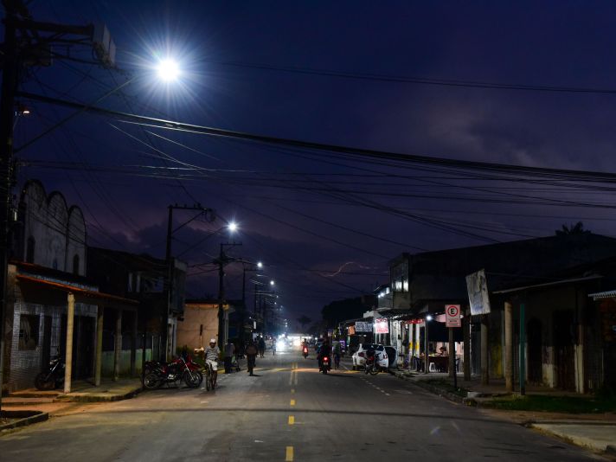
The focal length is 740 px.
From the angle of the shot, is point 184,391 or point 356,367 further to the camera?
point 356,367

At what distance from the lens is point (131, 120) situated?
16560 millimetres

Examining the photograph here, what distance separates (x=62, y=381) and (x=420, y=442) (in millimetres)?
17784

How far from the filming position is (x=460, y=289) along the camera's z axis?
5931cm

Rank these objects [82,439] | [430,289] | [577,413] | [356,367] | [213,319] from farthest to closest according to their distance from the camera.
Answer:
[213,319], [430,289], [356,367], [577,413], [82,439]

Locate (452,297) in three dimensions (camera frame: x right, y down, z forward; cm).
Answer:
(1154, 531, 5968)

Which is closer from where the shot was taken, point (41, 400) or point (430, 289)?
point (41, 400)

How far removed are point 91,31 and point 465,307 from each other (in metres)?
27.1

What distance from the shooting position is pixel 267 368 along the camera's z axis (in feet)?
165

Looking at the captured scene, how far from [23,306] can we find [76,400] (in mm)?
4234

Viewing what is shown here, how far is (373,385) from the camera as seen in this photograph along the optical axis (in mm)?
33045

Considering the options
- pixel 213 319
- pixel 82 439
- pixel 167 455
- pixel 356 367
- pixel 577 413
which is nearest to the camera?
pixel 167 455

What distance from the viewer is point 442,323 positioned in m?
50.9

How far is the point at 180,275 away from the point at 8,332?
4014 centimetres

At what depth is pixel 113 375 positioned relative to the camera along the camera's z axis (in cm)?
3262

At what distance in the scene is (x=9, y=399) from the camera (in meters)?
23.0

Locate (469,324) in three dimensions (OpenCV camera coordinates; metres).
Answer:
(8.20, 4.73, 37.85)

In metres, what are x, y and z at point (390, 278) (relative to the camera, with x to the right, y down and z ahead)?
(7.68, 4.38, 69.16)

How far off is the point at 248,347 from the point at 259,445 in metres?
26.4

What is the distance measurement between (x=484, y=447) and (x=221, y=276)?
45.5 m

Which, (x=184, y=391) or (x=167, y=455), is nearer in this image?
(x=167, y=455)

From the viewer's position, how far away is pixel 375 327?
68.3 metres

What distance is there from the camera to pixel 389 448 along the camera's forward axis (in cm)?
1312
